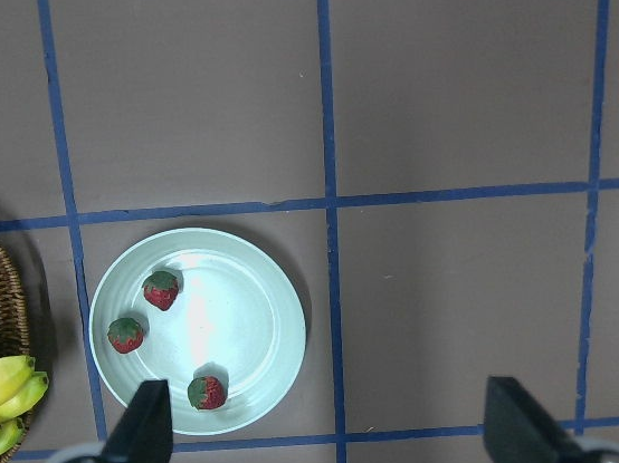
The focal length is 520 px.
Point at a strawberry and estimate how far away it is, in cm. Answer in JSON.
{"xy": [207, 393], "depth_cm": 48.7}
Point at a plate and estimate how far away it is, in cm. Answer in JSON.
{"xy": [231, 328], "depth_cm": 49.7}
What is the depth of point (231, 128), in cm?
46.5
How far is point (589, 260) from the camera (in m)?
0.489
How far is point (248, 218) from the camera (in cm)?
48.1
